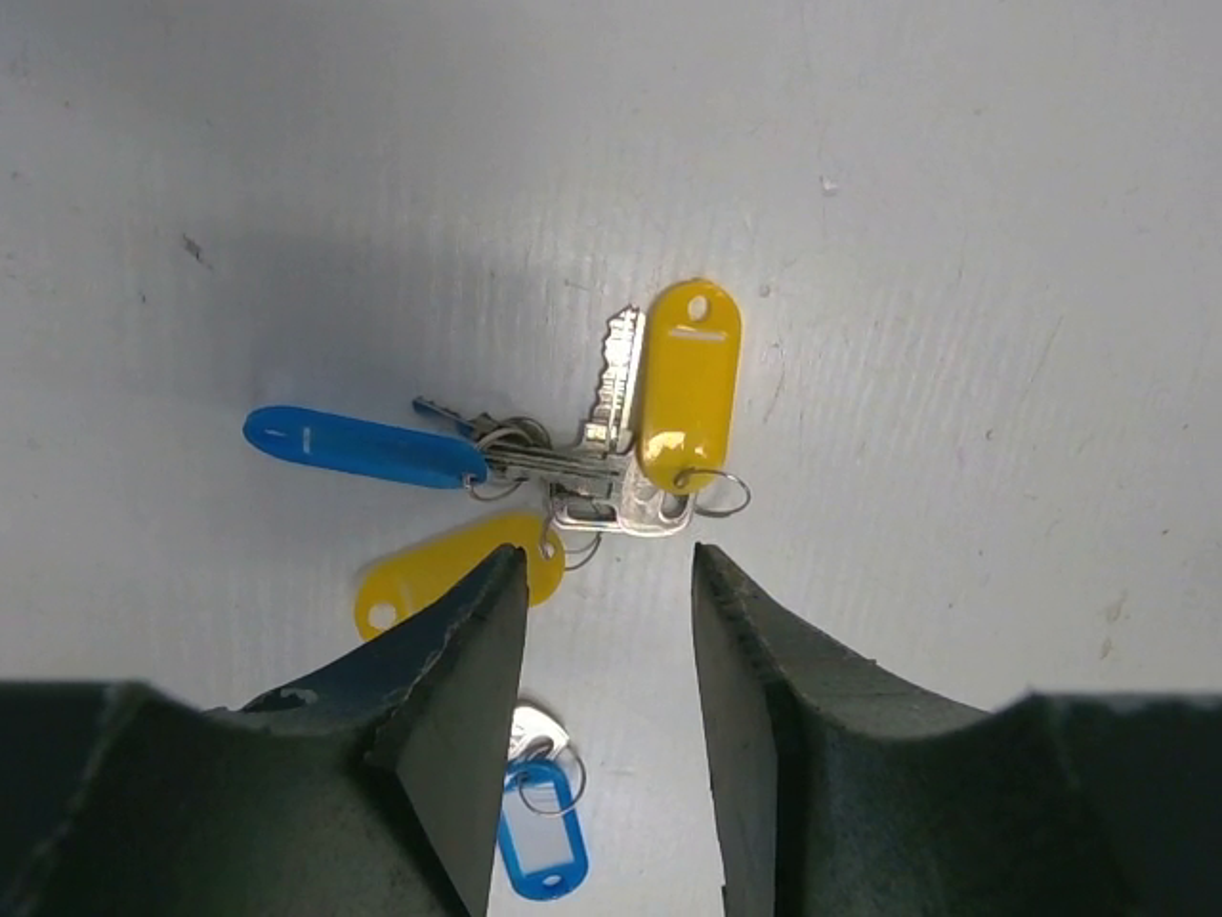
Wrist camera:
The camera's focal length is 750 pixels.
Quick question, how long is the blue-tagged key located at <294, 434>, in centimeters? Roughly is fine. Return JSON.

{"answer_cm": 5}

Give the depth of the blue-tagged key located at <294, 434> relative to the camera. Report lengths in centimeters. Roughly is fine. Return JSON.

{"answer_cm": 15}

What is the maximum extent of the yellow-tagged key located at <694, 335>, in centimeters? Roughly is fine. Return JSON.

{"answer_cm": 5}

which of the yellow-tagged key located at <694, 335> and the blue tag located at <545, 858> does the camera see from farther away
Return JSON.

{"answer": "blue tag"}

